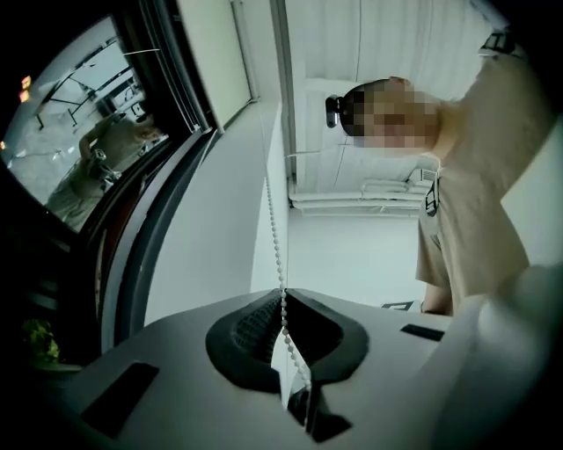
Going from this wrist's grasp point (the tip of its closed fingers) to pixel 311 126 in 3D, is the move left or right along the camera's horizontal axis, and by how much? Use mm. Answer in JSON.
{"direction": "right", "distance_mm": 308}

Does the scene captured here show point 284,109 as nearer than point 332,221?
Yes

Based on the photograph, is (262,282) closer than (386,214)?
Yes

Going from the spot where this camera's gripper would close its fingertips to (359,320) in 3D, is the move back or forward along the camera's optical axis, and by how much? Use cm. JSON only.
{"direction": "back", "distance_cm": 5.6}

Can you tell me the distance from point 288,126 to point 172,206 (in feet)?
4.76

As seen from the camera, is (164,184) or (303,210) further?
(303,210)

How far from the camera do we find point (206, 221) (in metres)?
0.27

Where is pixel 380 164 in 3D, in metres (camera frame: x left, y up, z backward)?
(-1.380, 0.852, -1.530)

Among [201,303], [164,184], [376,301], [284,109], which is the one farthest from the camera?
[376,301]

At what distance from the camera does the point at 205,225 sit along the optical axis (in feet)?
0.85

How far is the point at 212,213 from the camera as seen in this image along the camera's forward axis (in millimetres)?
273

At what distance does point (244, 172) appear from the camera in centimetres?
32.8

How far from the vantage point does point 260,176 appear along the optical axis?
1.026ft

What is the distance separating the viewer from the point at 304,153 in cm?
135.3

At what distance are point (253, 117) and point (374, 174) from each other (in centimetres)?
188.8

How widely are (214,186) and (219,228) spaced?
13.8 cm

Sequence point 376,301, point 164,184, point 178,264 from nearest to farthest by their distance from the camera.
point 178,264, point 164,184, point 376,301

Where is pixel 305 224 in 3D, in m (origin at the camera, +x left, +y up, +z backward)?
(-0.349, 0.008, -1.967)

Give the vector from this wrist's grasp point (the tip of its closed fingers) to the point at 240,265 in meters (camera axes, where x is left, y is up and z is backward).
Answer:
(0.077, -0.014, -0.100)

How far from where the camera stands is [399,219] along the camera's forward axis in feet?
6.15

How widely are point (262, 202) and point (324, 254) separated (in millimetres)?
1608

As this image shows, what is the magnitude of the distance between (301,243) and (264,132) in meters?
1.53

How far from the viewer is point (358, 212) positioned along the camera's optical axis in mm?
1938

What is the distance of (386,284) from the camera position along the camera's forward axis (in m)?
1.42

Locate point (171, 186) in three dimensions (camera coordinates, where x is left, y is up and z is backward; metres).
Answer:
(0.304, 0.105, -0.294)

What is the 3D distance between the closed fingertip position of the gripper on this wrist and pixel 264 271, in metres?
0.17

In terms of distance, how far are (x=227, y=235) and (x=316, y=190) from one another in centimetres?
204.9
